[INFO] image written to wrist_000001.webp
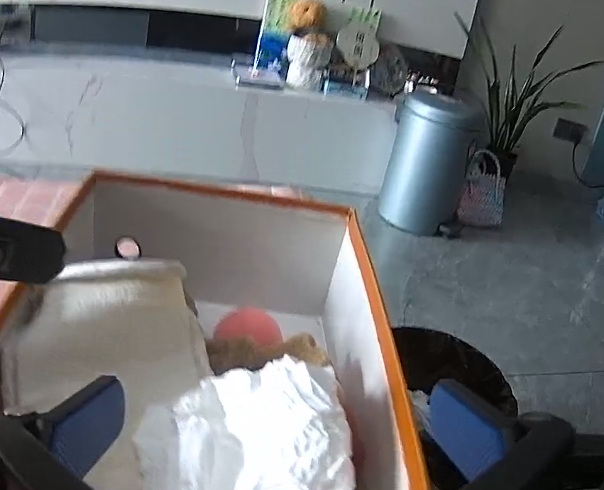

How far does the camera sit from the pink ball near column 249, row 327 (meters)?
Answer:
0.37 m
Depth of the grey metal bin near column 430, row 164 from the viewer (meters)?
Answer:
1.52 m
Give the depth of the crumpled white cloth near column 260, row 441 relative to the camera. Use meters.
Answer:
0.24 m
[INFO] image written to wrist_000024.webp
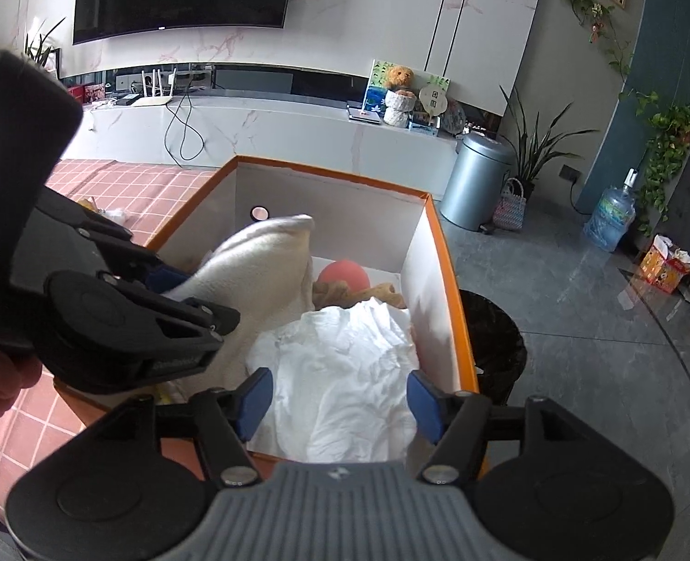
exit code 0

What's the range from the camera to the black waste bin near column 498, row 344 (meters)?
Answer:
0.65 m
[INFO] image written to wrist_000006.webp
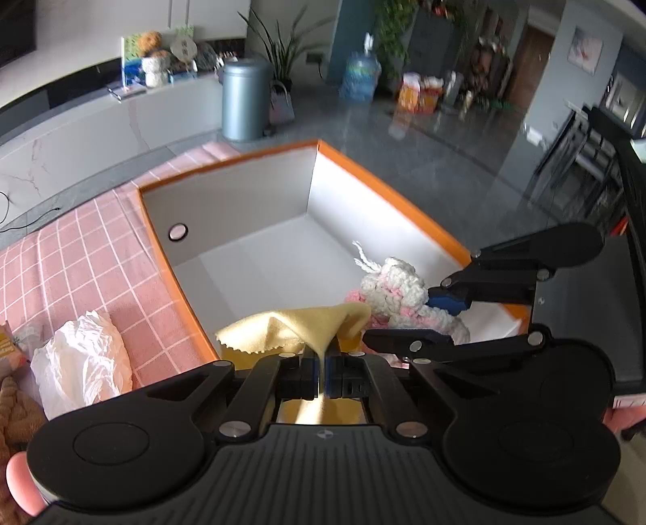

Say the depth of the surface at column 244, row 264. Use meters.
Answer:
0.33 m
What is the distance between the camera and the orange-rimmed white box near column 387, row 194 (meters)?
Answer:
0.28 m
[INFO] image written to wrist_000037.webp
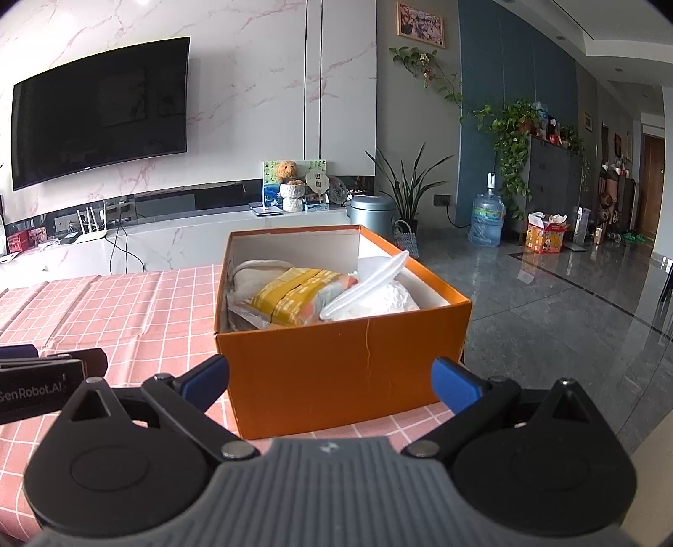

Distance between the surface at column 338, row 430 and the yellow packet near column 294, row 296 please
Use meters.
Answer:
0.13 m
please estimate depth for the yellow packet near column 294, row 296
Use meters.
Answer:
0.30 m
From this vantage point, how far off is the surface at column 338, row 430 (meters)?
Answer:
0.26 m
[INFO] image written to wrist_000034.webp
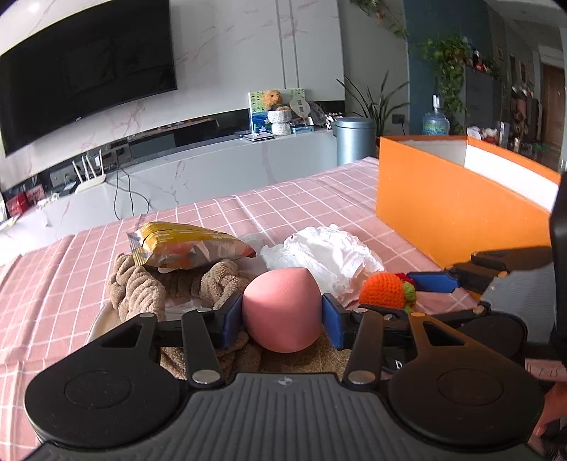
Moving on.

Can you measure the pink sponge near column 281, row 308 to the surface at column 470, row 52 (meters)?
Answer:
3.27 m
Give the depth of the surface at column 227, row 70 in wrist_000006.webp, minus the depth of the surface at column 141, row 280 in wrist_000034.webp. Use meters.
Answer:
0.93 m
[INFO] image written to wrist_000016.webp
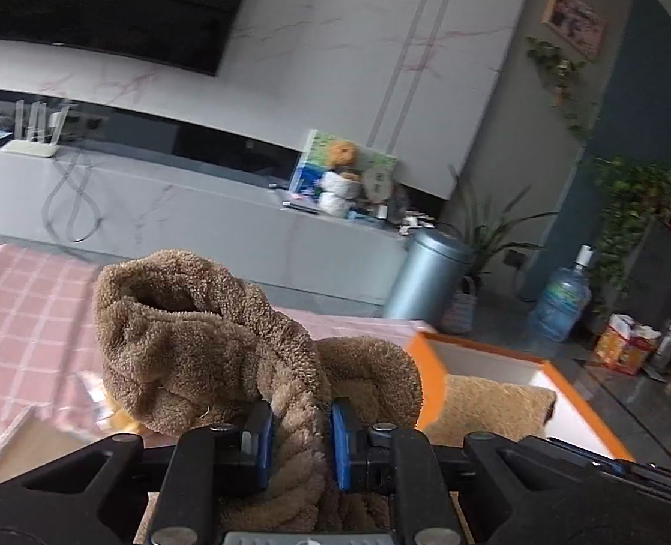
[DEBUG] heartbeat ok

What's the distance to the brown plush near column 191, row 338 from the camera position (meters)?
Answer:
0.13 m
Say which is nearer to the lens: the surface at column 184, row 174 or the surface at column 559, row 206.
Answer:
the surface at column 184, row 174
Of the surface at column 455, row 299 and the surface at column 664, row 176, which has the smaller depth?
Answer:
the surface at column 455, row 299
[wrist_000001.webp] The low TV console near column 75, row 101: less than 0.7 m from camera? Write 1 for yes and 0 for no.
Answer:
0
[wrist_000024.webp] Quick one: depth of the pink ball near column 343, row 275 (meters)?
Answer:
0.32 m
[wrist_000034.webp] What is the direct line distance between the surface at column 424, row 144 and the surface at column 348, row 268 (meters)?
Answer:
0.24 m
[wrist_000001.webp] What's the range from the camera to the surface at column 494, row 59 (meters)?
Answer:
1.72 m
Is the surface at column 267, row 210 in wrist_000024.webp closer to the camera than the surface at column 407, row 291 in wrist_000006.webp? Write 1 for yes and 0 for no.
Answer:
0
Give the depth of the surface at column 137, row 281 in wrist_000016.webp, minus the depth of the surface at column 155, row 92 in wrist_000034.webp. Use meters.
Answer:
-1.05 m
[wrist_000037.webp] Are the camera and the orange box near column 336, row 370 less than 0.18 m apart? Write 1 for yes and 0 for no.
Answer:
0
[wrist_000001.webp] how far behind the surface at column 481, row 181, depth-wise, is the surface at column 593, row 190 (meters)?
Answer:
0.54 m
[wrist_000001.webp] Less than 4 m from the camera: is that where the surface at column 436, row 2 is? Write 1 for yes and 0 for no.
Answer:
1
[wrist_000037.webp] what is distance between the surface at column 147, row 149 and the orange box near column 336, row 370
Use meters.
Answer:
1.71 m
